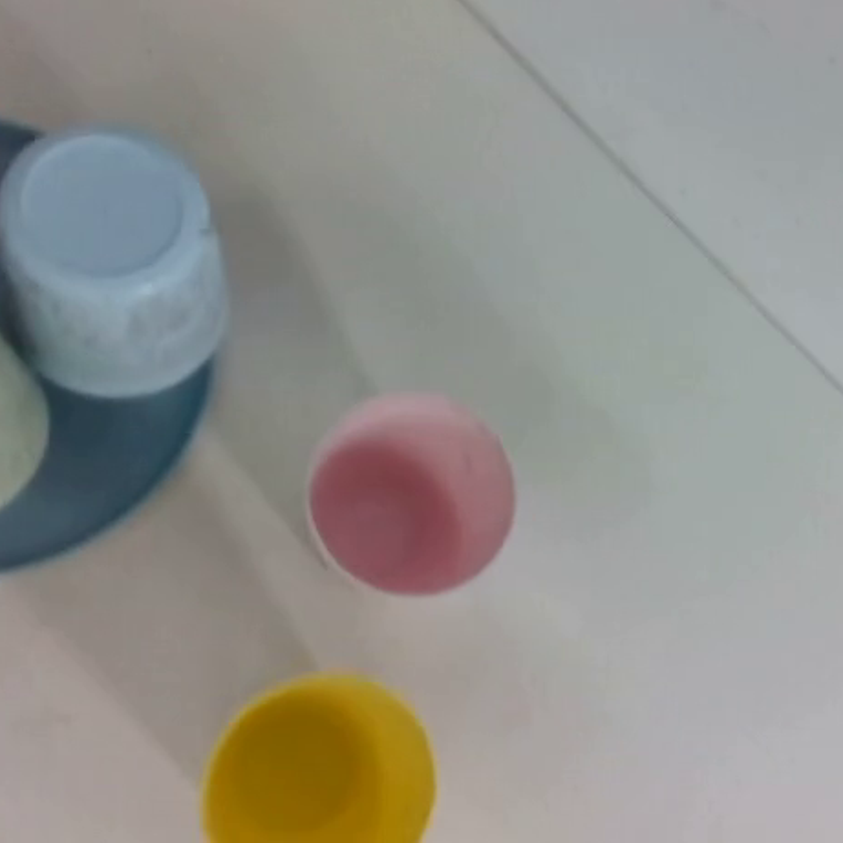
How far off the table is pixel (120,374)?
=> roughly 0.088 m
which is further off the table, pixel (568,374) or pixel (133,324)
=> pixel (133,324)
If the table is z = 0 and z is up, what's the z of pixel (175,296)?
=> roughly 0.132 m
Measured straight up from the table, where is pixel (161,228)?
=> roughly 0.146 m
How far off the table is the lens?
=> roughly 0.474 m
